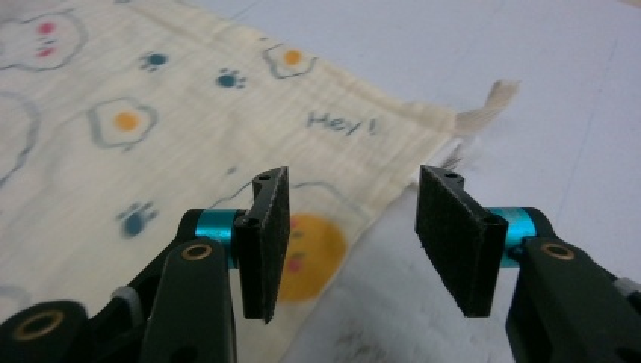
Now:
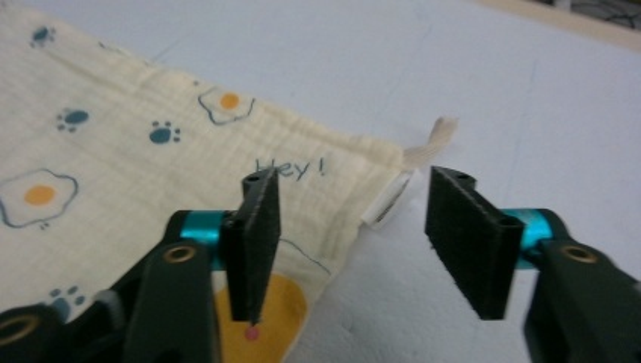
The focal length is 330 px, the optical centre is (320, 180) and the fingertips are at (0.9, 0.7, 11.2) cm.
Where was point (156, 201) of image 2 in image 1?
[217, 136]
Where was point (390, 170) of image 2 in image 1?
[441, 134]
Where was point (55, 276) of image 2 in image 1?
[133, 192]
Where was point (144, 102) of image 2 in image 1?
[216, 51]
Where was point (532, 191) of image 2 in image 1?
[604, 163]
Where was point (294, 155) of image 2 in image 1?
[347, 113]
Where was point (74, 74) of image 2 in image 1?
[156, 25]
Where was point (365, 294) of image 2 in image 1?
[402, 242]
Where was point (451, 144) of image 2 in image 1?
[510, 108]
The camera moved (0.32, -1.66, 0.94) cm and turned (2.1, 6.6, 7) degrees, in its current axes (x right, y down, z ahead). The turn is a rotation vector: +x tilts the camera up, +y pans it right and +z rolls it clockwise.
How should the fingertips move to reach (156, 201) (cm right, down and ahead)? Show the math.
Same point in image 1: (217, 136)
Lens distortion: small
With the camera's turn undone = (217, 136) rotated by (-2.1, -6.6, -7) degrees = (170, 162)
Shift in y = 162 - 201 = -39 px
Pixels from centre = 162 - 180 = -18 px
Depth = (focal length · move down - pixels from centre · move ahead) / shift = (330 · (-1.66) - (-18) · 0.94) / (-39) = (-547.8 - (-16.92)) / (-39) = -530.88 / (-39) = 13.6 cm
Right of the camera = (x - centre x) · depth / focal length = (156 - 320) · 13.6 / 330 = -6.8 cm
Down from the camera = (y - centre y) · depth / focal length = (201 - 180) · 13.6 / 330 = 0.9 cm
From the fingertips = (right, down, depth) - fingertips = (-6.8, 0.9, 13.6) - (0.9, 0.7, 11.2) = (-7.7, 0.2, 2.4) cm
Is that point where the fingertips would close? no
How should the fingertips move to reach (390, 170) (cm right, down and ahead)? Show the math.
Same point in image 1: (441, 134)
Lens distortion: small
With the camera's turn undone = (441, 134) rotated by (-2.1, -6.6, -7) degrees = (394, 136)
Shift in y = 136 - 170 = -34 px
Pixels from centre = 136 - 180 = -44 px
Depth = (focal length · move down - pixels from centre · move ahead) / shift = (330 · (-1.66) - (-44) · 0.94) / (-34) = (-547.8 - (-41.36)) / (-34) = -506.44 / (-34) = 14.9 cm
Right of the camera = (x - centre x) · depth / focal length = (390 - 320) · 14.9 / 330 = 3.2 cm
Down from the camera = (y - centre y) · depth / focal length = (170 - 180) · 14.9 / 330 = -0.5 cm
From the fingertips = (right, down, depth) - fingertips = (3.2, -0.5, 14.9) - (0.9, 0.7, 11.2) = (2.3, -1.2, 3.7) cm
Is that point where the fingertips would close? no
